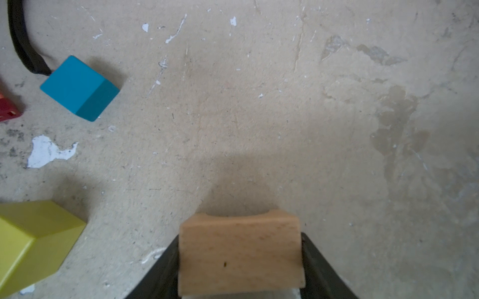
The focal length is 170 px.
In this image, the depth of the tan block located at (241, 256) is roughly 80 millimeters.
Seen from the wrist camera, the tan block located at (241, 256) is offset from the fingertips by 2 millimeters to the right.
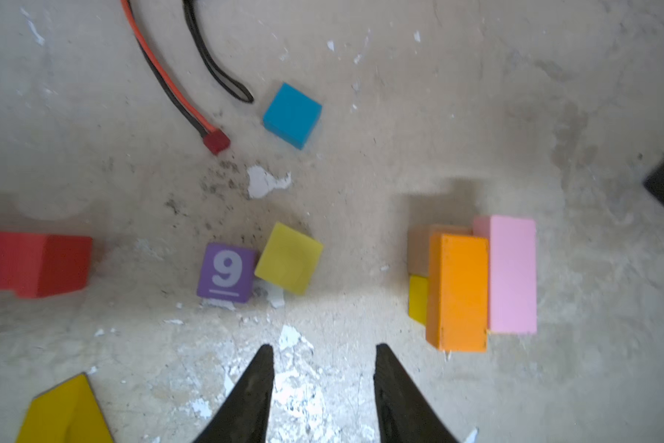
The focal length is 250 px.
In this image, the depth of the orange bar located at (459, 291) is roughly 136 millimeters.
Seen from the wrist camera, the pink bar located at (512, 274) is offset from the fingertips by 108 millimeters to the right.
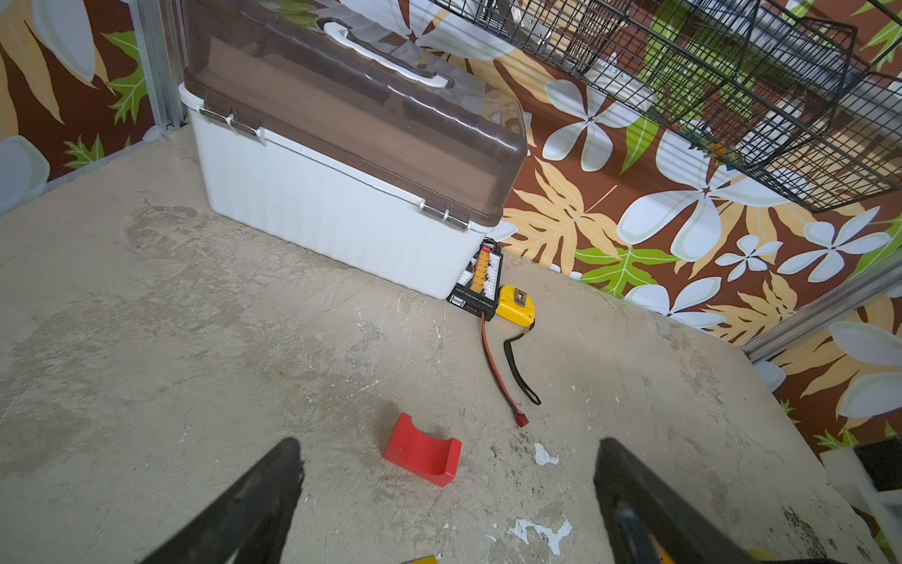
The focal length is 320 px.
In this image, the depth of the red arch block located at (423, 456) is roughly 281 millimeters.
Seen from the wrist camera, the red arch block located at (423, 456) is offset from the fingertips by 20 millimeters to the left.
